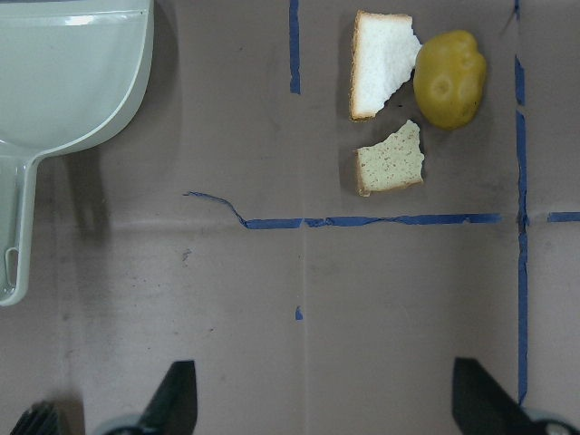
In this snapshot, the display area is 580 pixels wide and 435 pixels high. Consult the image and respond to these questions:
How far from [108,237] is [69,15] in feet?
0.751

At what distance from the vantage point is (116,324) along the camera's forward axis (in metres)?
0.439

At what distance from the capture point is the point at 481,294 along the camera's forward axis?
44.8 cm

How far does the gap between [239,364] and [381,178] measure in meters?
0.243

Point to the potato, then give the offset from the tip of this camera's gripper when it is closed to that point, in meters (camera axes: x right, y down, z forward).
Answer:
[449,80], offset (0.134, -0.184, 0.229)

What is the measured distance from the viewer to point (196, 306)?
0.440m

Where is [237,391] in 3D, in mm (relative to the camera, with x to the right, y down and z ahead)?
(-57, 184, 443)

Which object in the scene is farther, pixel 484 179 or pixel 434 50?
pixel 484 179

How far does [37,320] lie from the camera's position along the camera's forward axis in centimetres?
43.7

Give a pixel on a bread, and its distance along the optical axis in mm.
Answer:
(381,64), 422 mm

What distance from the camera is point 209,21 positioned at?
43.4cm

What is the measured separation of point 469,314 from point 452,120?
0.204 m

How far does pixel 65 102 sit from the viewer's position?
16.94 inches

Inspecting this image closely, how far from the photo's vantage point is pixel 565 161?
17.60 inches

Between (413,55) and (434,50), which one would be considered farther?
(413,55)

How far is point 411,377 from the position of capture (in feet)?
1.468

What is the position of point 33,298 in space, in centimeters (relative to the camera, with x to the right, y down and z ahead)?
(-26.9, 8.4, 43.6)

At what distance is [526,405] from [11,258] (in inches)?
20.78
